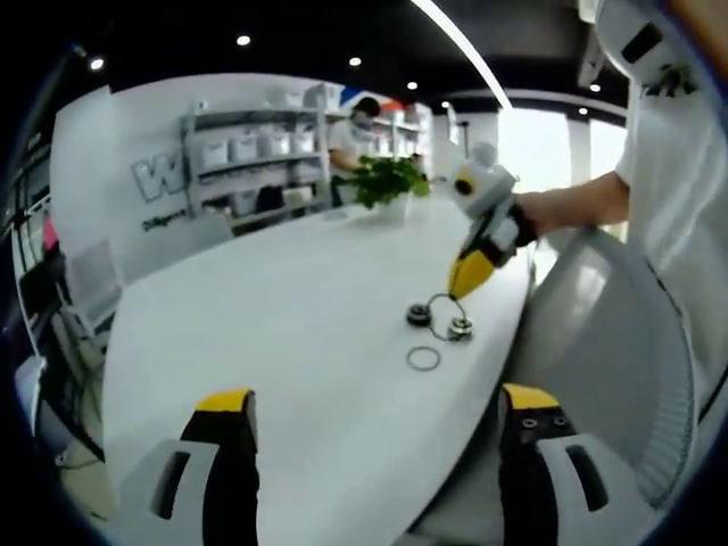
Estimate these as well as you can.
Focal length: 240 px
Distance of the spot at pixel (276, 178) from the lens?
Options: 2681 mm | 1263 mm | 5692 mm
2681 mm
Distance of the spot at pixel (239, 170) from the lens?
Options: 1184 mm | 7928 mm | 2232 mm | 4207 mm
2232 mm
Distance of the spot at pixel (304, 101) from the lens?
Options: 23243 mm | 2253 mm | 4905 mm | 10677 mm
2253 mm
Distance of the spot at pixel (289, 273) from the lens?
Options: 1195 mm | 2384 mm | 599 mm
599 mm
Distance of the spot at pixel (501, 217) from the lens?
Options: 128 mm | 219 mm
219 mm
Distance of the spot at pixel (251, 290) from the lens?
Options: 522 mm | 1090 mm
522 mm
